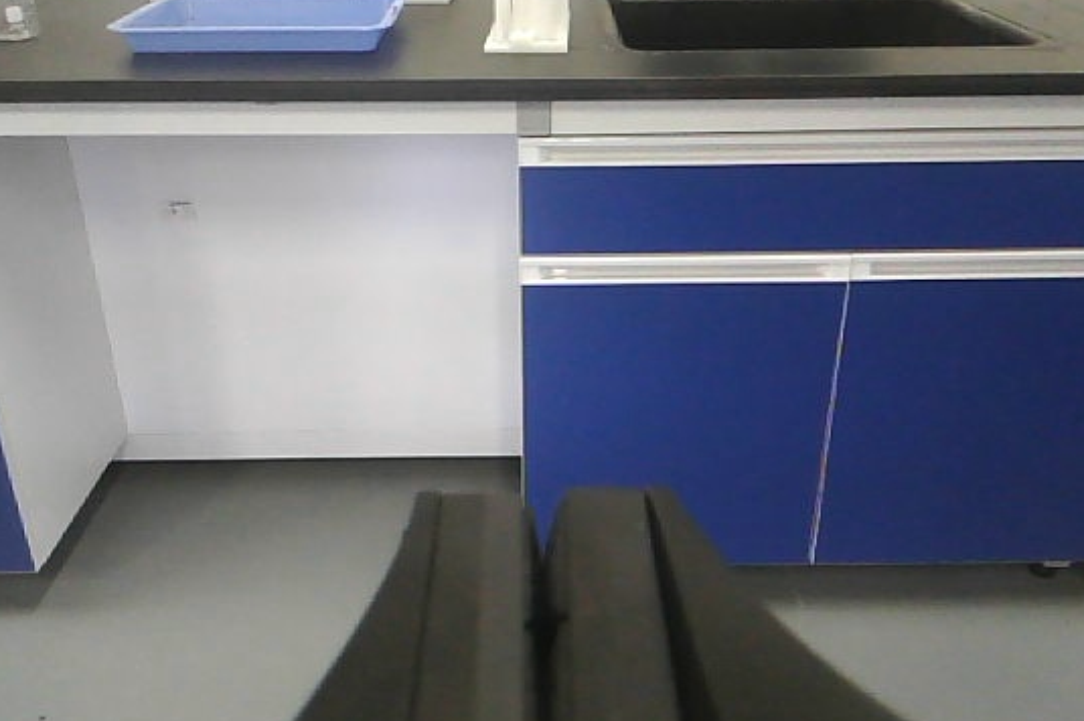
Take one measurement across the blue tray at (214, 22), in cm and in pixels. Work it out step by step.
Actual size ≈ 32.9 cm
Edge pixels: (116, 22), (394, 22)
Size in the image = 394 - 116 = 278 px
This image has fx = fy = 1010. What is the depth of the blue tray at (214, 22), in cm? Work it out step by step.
Depth = focal length × actual size / size in the image = 1010 × 32.9 / 278 = 119.5 cm
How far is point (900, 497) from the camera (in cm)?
131.3
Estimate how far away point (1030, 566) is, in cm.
143.3
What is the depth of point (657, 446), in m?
1.29
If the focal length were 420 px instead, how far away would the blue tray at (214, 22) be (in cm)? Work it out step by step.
Depth = focal length × actual size / size in the image = 420 × 32.9 / 278 = 49.7 cm
